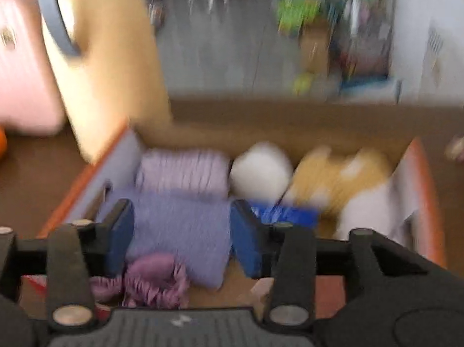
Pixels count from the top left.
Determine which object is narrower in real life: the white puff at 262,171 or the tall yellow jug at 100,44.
the white puff
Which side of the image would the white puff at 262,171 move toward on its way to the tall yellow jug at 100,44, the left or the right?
left
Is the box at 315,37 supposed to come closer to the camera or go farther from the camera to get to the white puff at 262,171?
closer
